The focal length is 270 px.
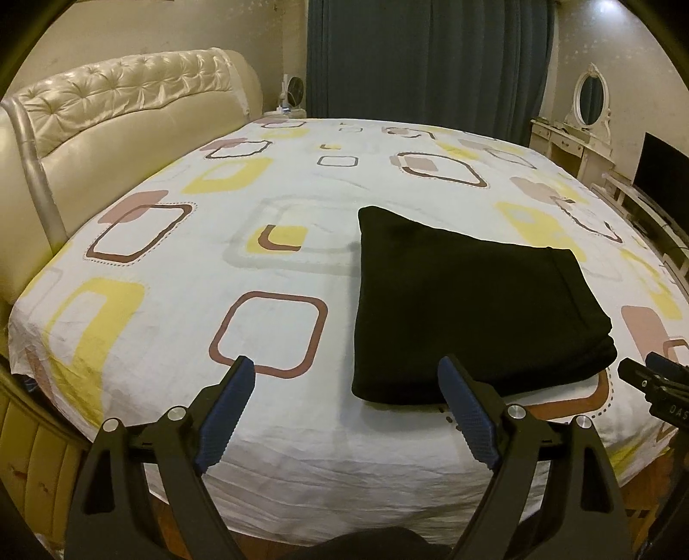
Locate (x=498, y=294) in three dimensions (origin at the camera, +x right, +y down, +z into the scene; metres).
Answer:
(0.144, 0.006, 0.222)

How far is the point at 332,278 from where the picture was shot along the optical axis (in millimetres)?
307

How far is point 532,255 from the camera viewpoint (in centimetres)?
26.6

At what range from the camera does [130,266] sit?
1.050ft

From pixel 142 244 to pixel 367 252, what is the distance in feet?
1.324

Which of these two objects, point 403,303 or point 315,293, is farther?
point 315,293

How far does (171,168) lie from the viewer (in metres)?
0.689

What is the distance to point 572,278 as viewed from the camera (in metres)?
0.235

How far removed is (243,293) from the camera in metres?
0.287

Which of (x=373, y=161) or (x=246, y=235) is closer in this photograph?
(x=246, y=235)

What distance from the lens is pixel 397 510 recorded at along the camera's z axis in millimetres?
137

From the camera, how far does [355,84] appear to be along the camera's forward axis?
84.72 inches

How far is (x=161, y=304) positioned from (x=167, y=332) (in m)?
0.050

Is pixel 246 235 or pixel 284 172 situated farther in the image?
pixel 284 172

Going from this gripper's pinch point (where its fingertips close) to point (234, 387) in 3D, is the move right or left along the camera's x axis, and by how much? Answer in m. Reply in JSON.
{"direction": "left", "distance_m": 0.042}

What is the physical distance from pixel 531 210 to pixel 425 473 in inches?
23.53

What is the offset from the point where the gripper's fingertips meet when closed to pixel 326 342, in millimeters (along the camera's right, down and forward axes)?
(-19, 15, 111)

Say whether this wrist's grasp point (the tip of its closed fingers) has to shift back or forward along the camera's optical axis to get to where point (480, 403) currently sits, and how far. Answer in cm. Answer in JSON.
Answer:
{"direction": "back", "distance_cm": 5.6}

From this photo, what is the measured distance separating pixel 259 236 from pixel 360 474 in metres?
0.337

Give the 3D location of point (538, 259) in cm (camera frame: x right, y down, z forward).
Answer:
(23.4, -3.5, 26.1)

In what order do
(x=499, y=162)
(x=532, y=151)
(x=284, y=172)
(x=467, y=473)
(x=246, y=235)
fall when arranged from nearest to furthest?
(x=467, y=473), (x=246, y=235), (x=284, y=172), (x=499, y=162), (x=532, y=151)

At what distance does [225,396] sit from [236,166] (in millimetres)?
729

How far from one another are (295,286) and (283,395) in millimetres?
132

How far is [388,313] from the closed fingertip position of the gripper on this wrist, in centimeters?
7.6

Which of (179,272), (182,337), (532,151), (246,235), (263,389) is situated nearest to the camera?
(263,389)

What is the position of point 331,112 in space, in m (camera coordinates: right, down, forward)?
(-0.169, -1.894, 2.397)

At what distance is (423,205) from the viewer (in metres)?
0.458
